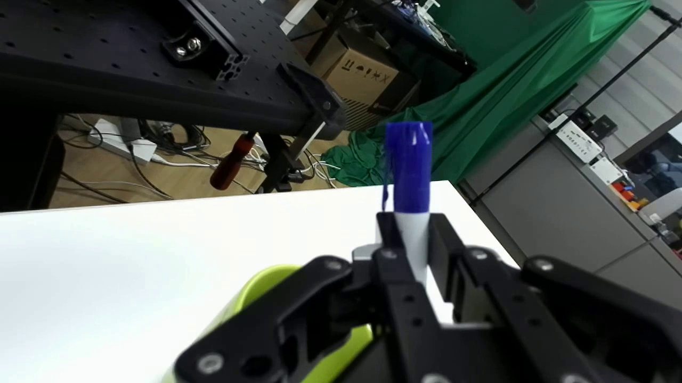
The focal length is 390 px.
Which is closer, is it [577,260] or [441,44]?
[441,44]

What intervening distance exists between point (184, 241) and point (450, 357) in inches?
10.32

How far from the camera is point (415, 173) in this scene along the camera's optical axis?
16.1 cm

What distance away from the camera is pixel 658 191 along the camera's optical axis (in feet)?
8.288

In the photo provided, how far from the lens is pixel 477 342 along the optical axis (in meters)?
0.091

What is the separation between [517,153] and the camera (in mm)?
2709

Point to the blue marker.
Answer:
(410,197)

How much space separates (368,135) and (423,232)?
96.63 inches

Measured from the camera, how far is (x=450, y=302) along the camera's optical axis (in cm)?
13.8

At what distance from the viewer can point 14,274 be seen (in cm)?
21.4

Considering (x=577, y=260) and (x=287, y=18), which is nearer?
(x=287, y=18)

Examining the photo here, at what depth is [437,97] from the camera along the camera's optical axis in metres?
2.599

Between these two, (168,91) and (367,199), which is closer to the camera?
(168,91)

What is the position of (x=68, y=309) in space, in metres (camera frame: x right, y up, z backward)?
(-0.154, -0.066, -0.220)

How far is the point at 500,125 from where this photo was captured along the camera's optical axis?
2478mm

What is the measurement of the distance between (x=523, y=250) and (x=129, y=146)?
2.475 m

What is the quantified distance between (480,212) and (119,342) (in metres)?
2.887

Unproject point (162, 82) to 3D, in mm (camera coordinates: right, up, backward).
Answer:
(-144, 89, -312)
